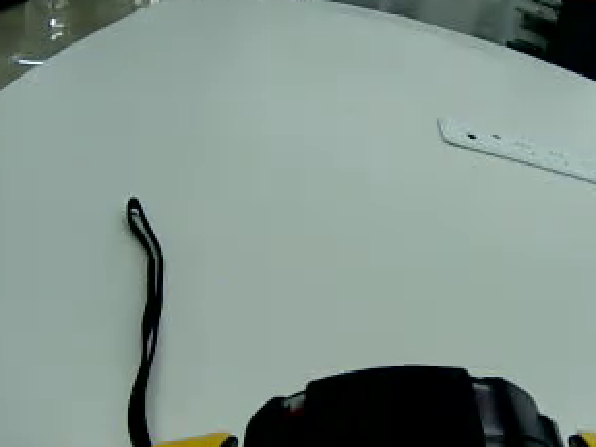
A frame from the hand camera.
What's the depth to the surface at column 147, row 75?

0.401 m

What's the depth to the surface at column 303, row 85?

0.422 m

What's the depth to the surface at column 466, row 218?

0.278 m

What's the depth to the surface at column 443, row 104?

0.445 m

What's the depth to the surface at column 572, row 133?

0.465 m

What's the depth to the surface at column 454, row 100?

0.465 m

